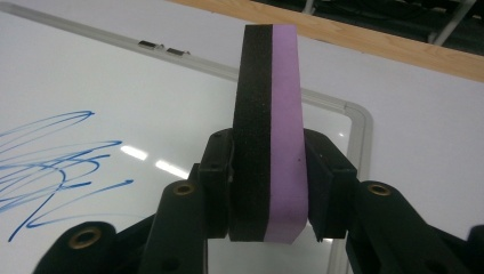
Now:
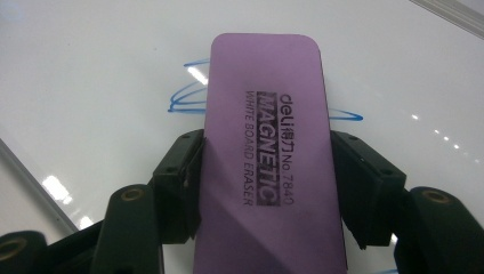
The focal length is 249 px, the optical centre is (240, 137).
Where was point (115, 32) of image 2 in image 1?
out of view
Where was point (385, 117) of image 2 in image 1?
[139, 136]
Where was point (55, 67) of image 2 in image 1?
out of view
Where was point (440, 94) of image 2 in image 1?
[179, 113]
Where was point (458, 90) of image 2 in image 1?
[191, 108]
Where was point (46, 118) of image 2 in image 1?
out of view
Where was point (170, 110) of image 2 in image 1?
out of view
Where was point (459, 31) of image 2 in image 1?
[195, 73]
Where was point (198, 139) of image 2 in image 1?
on the gripper
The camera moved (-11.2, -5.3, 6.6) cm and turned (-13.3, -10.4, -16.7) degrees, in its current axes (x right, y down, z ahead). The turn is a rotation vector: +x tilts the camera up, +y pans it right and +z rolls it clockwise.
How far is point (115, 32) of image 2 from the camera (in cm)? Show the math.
In image 1: out of view, so can't triangulate
Estimated depth: about 15.0 cm
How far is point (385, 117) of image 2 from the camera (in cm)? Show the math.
In image 1: (139, 136)
Lens distortion: small
Corrected for the turn = (139, 136) rotated by (13.3, 10.4, 16.7) degrees = (198, 57)
Parallax in x = 198 - 385 = -187 px
Pixels from centre = 198 - 240 = -42 px
Depth = (focal length * move right - pixels from centre * move ahead) / parallax = (249 * (-11.2) - (-42) * 6.6) / (-187) = (-2788.8 - (-277.2)) / (-187) = -2511.6 / (-187) = 13.4 cm
